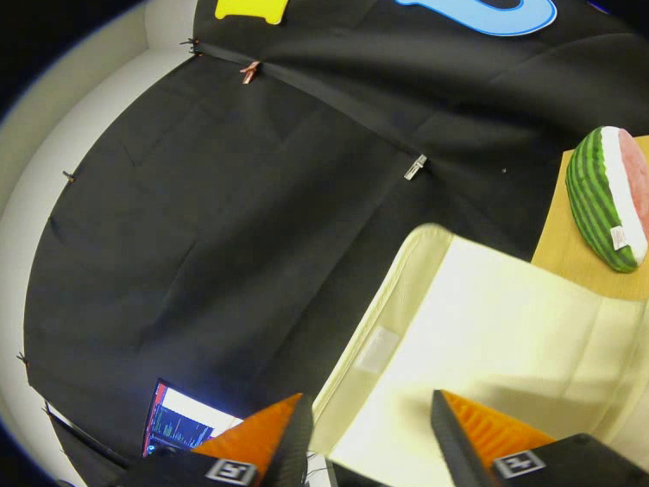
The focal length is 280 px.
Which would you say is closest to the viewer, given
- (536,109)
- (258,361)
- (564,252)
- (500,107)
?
(564,252)

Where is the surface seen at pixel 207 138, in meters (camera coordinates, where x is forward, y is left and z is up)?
(0.864, 0.414, 0.424)

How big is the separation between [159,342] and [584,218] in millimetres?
1097

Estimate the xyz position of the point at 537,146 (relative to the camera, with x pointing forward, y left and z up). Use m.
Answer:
(0.571, -0.553, 0.336)

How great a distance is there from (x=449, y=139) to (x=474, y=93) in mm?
212

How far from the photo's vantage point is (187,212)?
82.0 centimetres

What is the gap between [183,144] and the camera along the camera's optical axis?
85.4 centimetres

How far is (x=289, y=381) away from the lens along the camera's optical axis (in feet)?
2.503

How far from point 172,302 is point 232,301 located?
0.201 metres

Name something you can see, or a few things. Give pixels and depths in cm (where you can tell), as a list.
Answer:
- lit monitor (182, 422): 52.8 cm
- black cloth wall (226, 218): 82.0 cm
- watermelon-slice cushion (610, 197)

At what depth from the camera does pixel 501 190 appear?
2.533ft

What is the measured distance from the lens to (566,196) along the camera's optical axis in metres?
0.442

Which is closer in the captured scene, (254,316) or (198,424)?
(198,424)

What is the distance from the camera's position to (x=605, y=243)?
0.807 feet

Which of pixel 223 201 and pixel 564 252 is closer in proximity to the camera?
pixel 564 252

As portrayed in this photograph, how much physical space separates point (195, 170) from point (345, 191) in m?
0.503

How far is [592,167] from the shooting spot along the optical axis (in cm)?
26.5

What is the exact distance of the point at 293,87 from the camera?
91.7cm
